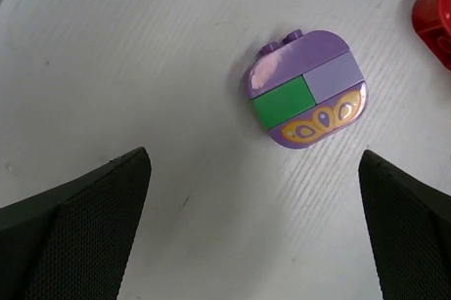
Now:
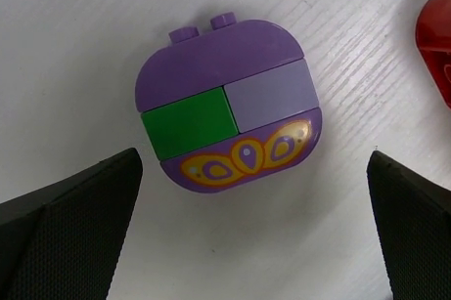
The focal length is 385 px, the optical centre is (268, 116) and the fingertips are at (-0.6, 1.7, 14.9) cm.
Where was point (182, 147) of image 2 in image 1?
[280, 118]
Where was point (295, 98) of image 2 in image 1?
[348, 76]
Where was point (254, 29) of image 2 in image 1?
[316, 36]
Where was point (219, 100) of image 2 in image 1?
[301, 84]
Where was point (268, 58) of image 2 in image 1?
[328, 53]
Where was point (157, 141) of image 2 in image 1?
[263, 117]
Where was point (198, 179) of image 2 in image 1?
[293, 139]
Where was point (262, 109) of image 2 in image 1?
[329, 87]
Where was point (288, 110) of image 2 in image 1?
[345, 85]
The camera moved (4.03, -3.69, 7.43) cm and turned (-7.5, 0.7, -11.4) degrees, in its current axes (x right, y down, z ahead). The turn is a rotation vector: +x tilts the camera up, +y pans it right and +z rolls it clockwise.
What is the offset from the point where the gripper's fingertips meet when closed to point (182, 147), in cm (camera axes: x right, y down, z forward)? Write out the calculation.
Match in image 1: (280, 118)
Lens distortion: small
With the camera's turn undone = (280, 118) rotated by (7.5, -0.7, 11.4) degrees = (280, 70)
Parallax in x = 280 − 182 = 98 px
Pixels from centre = 280 − 268 = 12 px
Depth = (focal length × move right − pixels from centre × move ahead) / parallax = (385 × 4.03 − 12 × 7.43) / 98 = (1551.55 − 89.16) / 98 = 1462.39 / 98 = 14.9 cm
Right of the camera = (x − centre x) × depth / focal length = (182 − 268) × 14.9 / 385 = -3.3 cm
Down from the camera = (y − centre y) × depth / focal length = (147 − 116) × 14.9 / 385 = 1.2 cm
From the fingertips = (right, down, depth) − fingertips = (-3.3, 1.2, 14.9) − (-0.6, 1.7, 14.9) = (-2.7, -0.5, 0.0) cm
Would the fingertips close on that exact spot? maybe
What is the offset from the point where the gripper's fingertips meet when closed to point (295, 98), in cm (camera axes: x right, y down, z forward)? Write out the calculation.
Match in image 1: (348, 76)
Lens distortion: small
With the camera's turn undone = (348, 76) rotated by (7.5, -0.7, 11.4) degrees = (356, 41)
Parallax in x = 356 − 295 = 61 px
Pixels from centre = 356 − 268 = 88 px
Depth = (focal length × move right − pixels from centre × move ahead) / parallax = (385 × 4.03 − 88 × 7.43) / 61 = (1551.55 − 653.84) / 61 = 897.71 / 61 = 14.7 cm
Right of the camera = (x − centre x) × depth / focal length = (295 − 268) × 14.7 / 385 = 1.0 cm
Down from the camera = (y − centre y) × depth / focal length = (98 − 116) × 14.7 / 385 = -0.7 cm
From the fingertips = (right, down, depth) − fingertips = (1.0, -0.7, 14.7) − (-0.6, 1.7, 14.9) = (1.6, -2.4, -0.2) cm
Would the fingertips close on that exact spot? no
